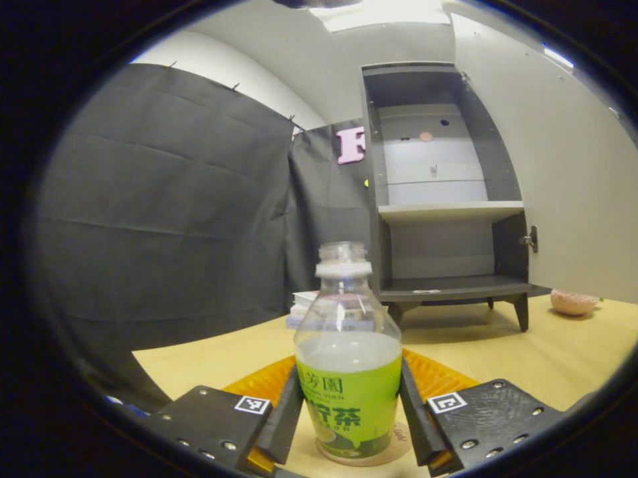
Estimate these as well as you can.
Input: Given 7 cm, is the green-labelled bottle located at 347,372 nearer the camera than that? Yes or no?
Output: No.
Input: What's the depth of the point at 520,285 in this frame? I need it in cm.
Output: Approx. 29.2 cm.
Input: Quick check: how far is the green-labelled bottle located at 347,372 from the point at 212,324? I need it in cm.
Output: Approx. 99.6 cm.
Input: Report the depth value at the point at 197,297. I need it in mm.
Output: Approx. 820 mm.
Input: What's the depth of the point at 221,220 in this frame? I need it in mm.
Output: Approx. 979 mm.
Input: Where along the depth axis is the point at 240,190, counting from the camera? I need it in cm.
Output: Approx. 107.8 cm.
